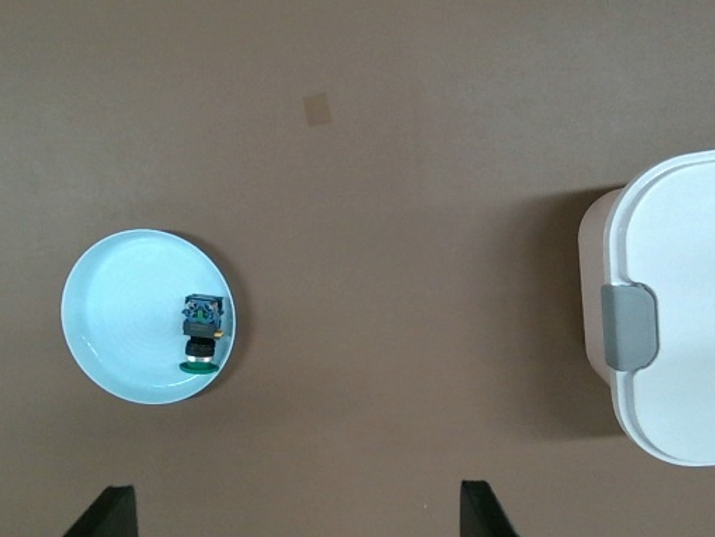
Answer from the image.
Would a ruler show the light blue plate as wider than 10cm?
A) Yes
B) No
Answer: A
